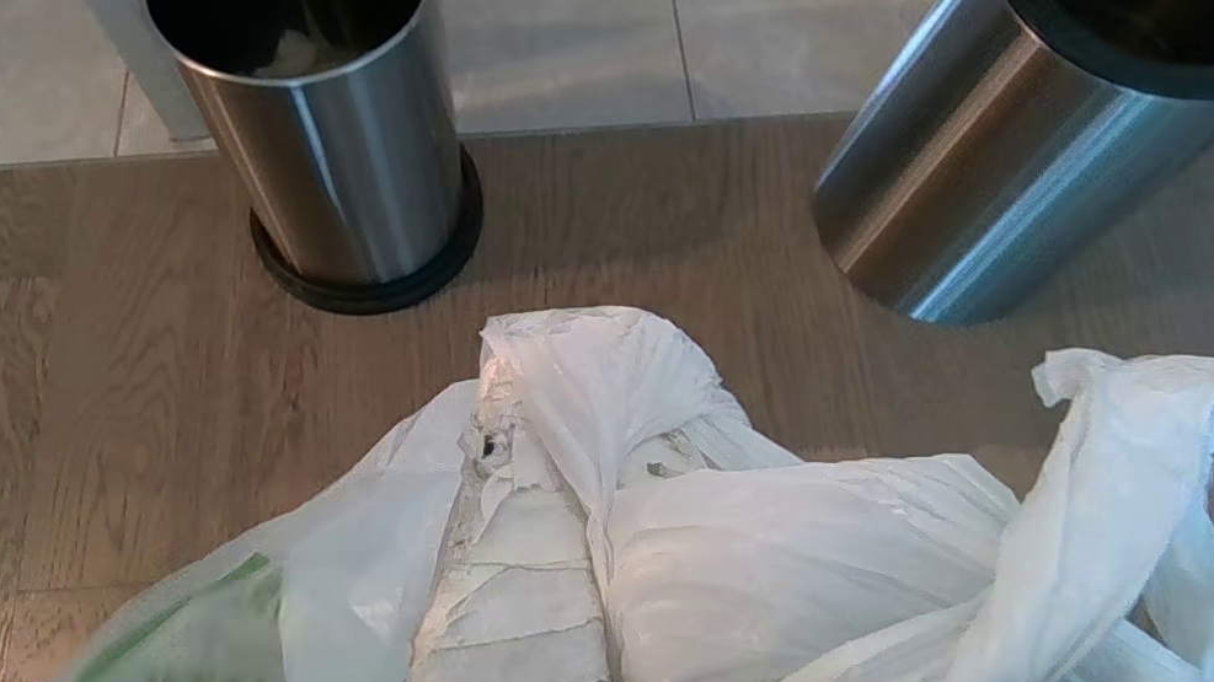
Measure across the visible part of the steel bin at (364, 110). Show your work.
Actual size ≈ 16.9 cm
Edge pixels: (217, 142), (449, 93)
Size in the image = √((449 − 217)² + (142 − 93)²) = 237 px
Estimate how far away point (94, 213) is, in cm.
80.4
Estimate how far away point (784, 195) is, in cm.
79.9
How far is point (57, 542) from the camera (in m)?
0.695
